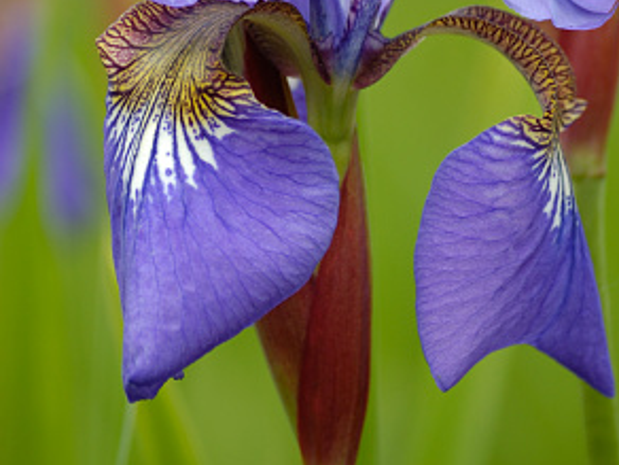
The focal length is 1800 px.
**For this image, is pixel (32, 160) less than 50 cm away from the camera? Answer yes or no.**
Yes.

